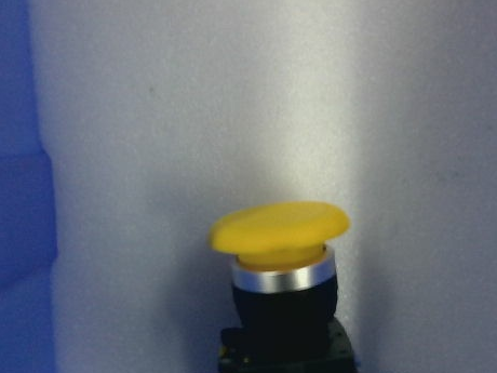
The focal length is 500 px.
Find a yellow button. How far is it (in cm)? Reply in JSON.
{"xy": [282, 236], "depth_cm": 13.1}
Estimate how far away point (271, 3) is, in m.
0.151
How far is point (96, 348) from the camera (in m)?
0.165
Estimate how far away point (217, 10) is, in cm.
15.1
